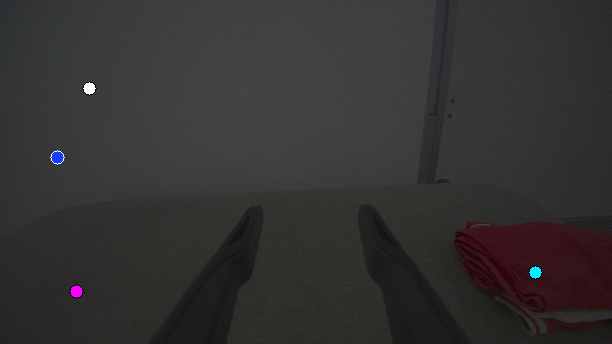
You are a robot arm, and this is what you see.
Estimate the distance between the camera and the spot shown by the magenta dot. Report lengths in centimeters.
29.8 centimetres

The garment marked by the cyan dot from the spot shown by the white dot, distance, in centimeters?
94.4 centimetres

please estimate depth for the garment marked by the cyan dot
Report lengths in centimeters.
20.8 centimetres

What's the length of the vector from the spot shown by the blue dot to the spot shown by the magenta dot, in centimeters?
67.0 centimetres

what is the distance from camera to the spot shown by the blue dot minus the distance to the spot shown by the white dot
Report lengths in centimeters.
10.6 centimetres

